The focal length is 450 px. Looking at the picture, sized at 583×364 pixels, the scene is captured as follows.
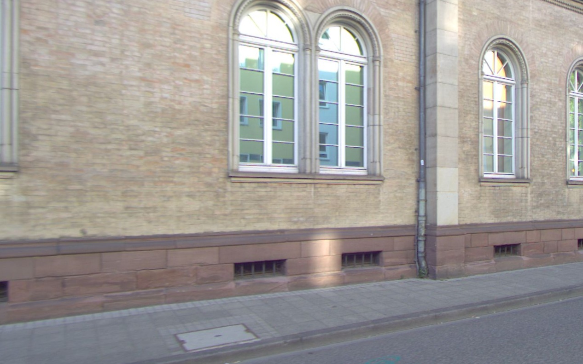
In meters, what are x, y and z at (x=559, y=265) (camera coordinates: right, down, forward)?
(5.49, 1.64, 8.71)

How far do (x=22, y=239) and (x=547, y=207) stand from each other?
971cm

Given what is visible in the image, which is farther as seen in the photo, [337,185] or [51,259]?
[337,185]

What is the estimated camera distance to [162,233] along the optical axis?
6.41m

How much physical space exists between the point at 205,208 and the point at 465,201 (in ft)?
16.3

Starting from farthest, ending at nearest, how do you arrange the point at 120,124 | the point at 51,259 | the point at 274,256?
1. the point at 274,256
2. the point at 120,124
3. the point at 51,259

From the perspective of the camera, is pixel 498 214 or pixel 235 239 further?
pixel 498 214

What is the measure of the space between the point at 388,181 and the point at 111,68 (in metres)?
4.72

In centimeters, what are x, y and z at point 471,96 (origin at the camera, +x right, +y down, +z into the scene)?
(353, -160, 857)

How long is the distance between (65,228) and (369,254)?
15.6ft

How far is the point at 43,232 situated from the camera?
5917 mm

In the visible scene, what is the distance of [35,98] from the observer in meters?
5.89

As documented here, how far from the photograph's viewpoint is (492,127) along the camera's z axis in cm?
916

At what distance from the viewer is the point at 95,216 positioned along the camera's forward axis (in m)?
6.17

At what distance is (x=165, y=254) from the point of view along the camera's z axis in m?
6.42

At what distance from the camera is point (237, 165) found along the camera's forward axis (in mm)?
6966

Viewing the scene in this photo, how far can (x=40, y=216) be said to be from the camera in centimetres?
592

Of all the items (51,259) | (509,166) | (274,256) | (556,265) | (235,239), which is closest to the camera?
(51,259)

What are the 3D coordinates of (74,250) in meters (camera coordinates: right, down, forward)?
(-2.67, 0.82, 5.96)

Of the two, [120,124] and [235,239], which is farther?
[235,239]

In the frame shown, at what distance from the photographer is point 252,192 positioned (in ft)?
23.0

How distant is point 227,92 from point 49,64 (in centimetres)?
222

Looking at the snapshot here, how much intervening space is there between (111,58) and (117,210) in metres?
1.92
